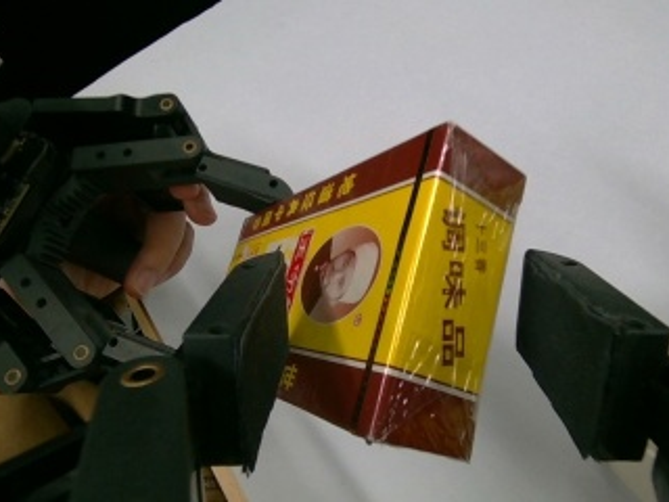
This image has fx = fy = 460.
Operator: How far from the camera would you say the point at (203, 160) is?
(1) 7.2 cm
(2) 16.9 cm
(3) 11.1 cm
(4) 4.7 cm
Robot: 2
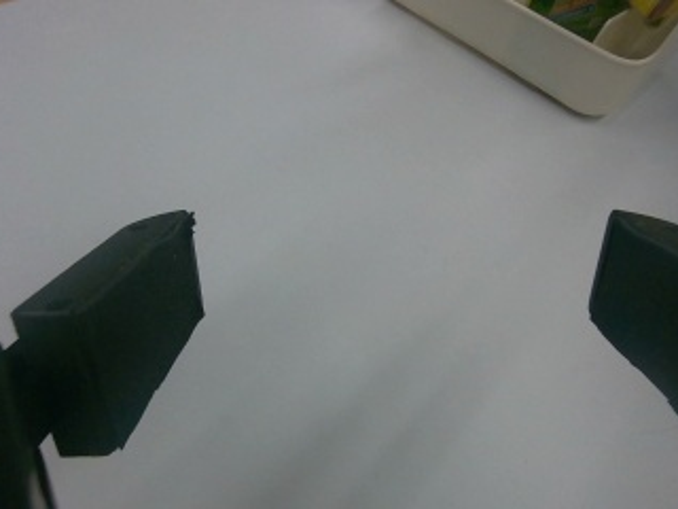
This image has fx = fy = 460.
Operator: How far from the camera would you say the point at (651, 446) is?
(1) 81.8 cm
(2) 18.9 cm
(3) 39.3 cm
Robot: 2
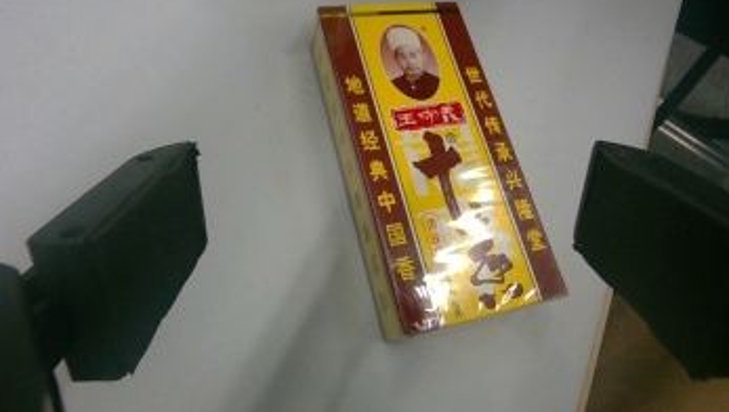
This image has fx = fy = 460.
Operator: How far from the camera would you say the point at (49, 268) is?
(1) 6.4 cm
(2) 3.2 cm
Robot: 1
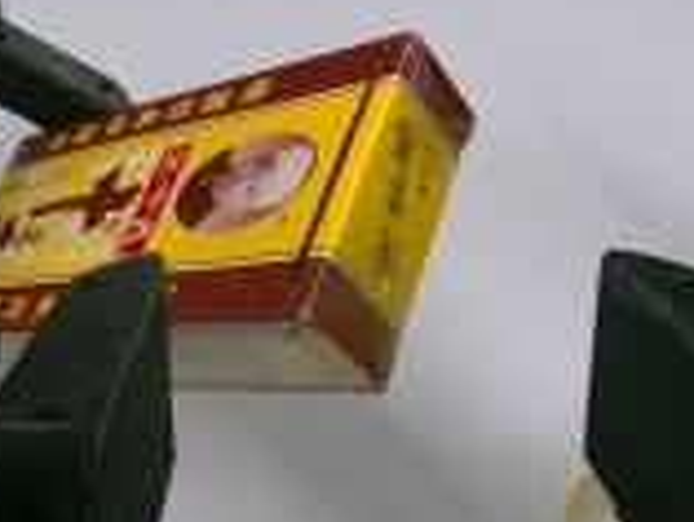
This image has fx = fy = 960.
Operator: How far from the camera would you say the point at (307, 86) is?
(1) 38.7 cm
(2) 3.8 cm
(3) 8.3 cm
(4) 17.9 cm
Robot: 4
